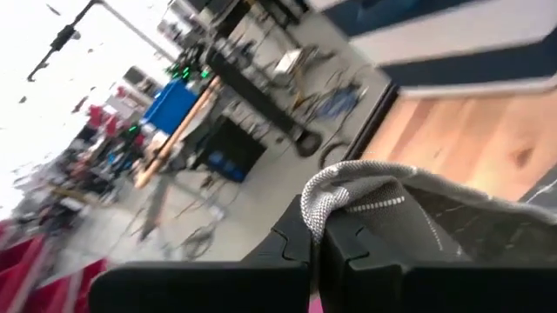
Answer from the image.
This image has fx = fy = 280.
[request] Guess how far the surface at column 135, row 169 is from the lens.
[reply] ~2573 millimetres
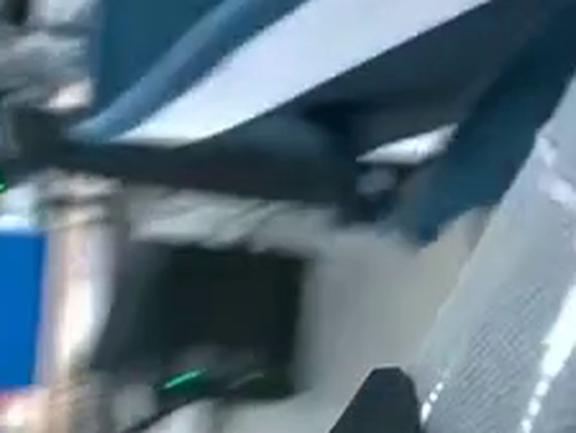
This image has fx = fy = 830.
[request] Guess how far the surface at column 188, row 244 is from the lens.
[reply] ~2628 millimetres
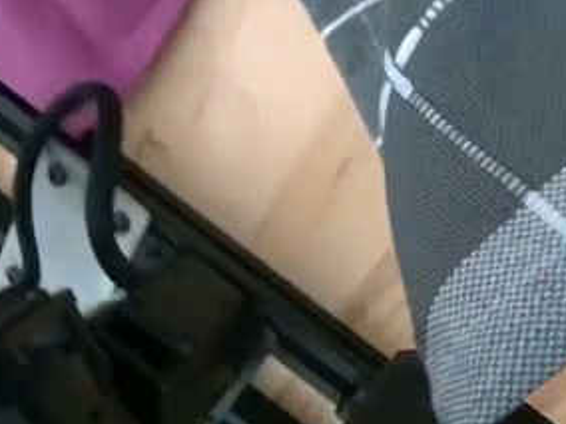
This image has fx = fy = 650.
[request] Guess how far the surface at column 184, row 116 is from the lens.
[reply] ~267 millimetres
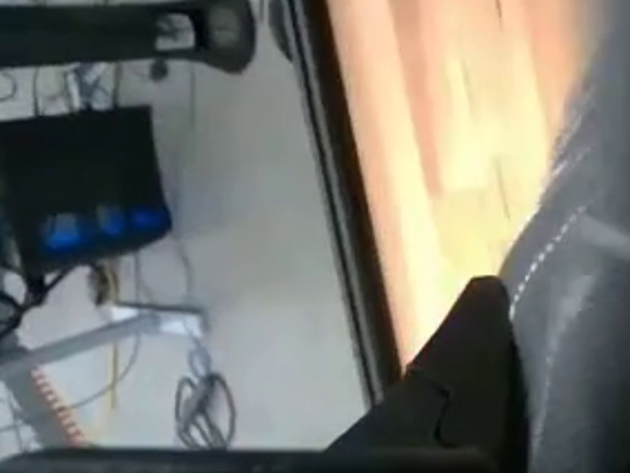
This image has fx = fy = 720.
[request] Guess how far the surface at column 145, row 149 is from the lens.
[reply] ~2775 millimetres
